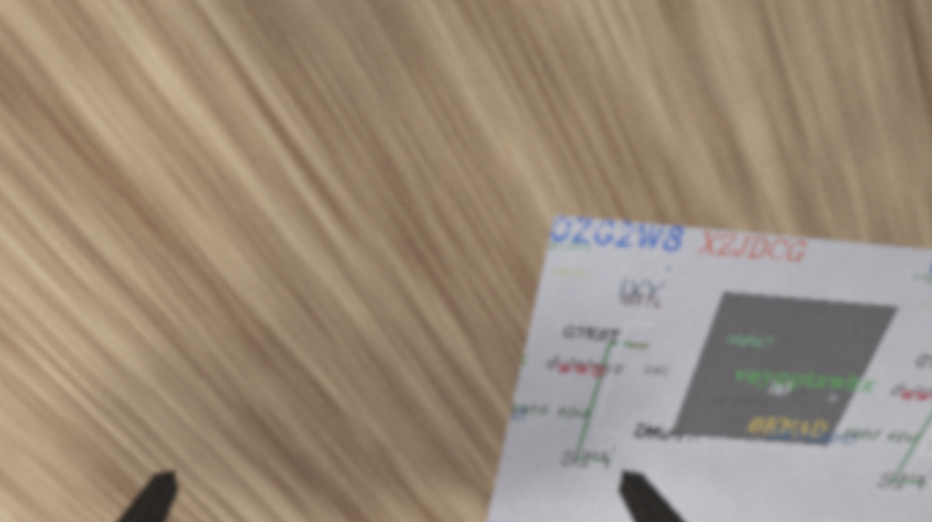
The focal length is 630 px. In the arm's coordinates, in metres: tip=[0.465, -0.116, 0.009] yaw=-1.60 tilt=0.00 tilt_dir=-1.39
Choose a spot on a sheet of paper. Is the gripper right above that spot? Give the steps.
Sheet of paper: pixel (820, 490)
Where the gripper would land: (396, 430)
Error right in the image: about 0.106 m
Error up in the image: about -0.018 m
Image right, in the arm's axes = (cos(yaw), sin(yaw)) = (cos(-1.60), sin(-1.60)) = (-0.029, -1.000)
Image up, in the arm's axes = (-sin(yaw), cos(yaw)) = (1.000, -0.029)
Move = error right * image right + error up * image up = 0.106 * (-0.029, -1.000) + (-0.018) * (1.000, -0.029) = (-0.021, -0.105) m
New position = tip + move = (0.465, -0.116) + (-0.021, -0.105) = (0.444, -0.221) m
Distance to move = sqrt((-0.021)^2 + (-0.105)^2) = 0.107 m
Lined up (within 0.02 m)? 0.107 >= 0.02, so no
